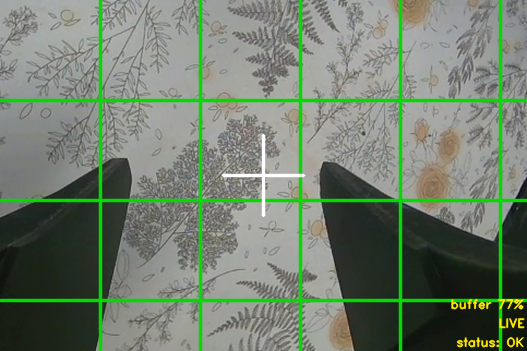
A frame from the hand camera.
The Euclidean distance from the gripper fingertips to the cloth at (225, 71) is 168 mm.
